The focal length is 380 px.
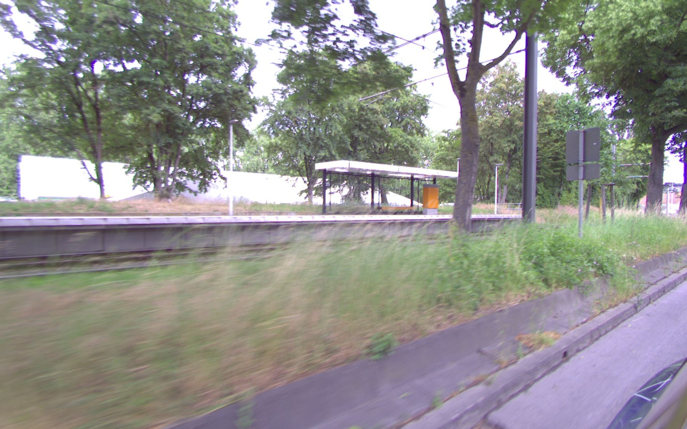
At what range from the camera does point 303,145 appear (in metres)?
21.8

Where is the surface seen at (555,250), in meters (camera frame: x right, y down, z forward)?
(3.54, 0.58, 6.27)

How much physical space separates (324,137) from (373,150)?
10.8m

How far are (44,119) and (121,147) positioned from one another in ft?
16.8

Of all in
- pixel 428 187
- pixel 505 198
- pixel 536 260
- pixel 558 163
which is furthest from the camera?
pixel 558 163

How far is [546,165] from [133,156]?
37344 mm

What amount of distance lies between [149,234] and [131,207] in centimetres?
297

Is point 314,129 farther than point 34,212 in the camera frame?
Yes

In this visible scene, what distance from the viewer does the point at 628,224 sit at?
9882mm

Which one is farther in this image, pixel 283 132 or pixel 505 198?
pixel 505 198

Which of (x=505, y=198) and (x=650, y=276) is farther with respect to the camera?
(x=505, y=198)

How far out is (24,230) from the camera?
11.0m

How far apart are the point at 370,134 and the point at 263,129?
7622 millimetres

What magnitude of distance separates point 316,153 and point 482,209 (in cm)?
1596

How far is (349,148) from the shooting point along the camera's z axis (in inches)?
977

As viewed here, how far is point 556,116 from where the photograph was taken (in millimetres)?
38448

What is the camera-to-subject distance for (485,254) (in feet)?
17.9

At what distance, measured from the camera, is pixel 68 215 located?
12.1 m

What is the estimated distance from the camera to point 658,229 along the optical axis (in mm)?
10398

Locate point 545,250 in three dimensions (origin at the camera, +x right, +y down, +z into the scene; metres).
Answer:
(3.15, 0.54, 5.85)

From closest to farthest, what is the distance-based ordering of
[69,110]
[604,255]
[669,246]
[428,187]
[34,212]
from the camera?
[604,255]
[669,246]
[34,212]
[69,110]
[428,187]

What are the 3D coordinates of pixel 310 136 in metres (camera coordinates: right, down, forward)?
(-2.00, -4.53, 22.61)

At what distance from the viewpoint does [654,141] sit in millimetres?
17927
